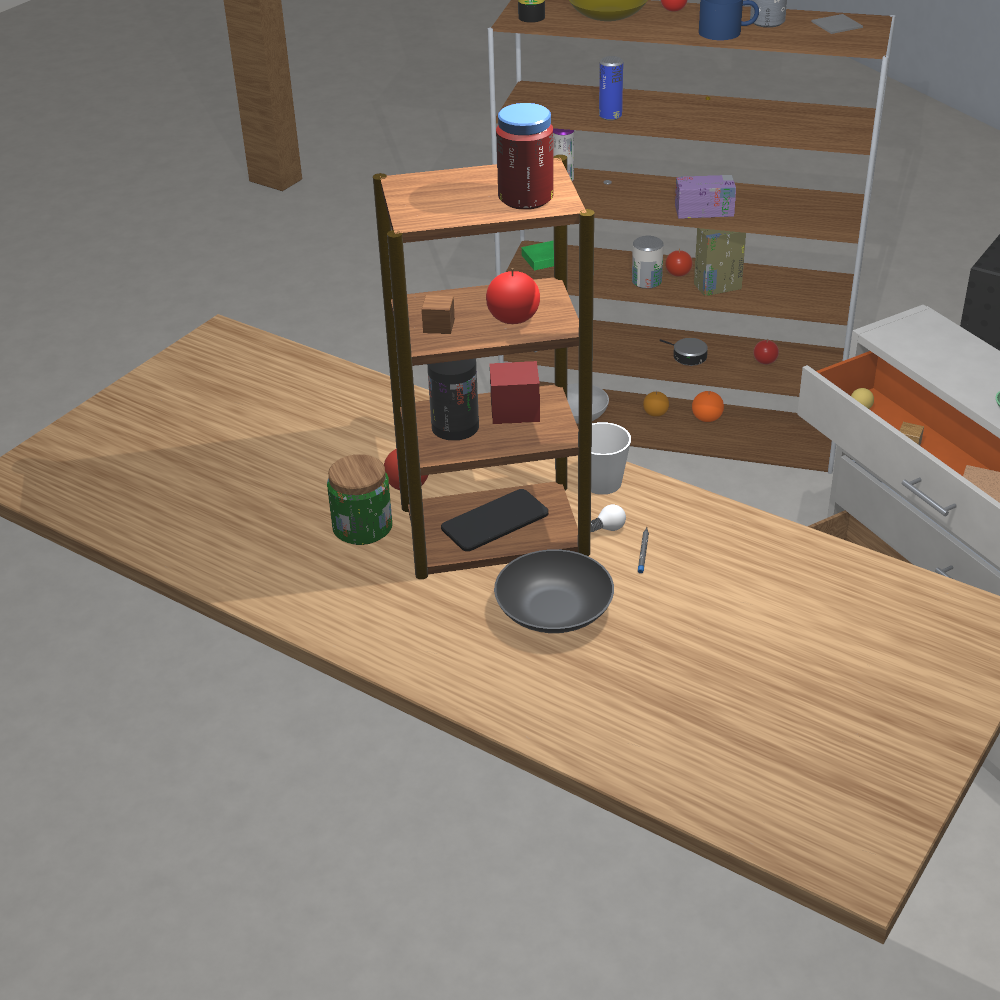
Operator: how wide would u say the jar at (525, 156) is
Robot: roughly 0.07m
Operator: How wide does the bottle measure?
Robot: roughly 0.06m
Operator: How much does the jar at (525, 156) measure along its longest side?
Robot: roughly 0.12m
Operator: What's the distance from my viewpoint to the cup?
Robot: roughly 2.20m
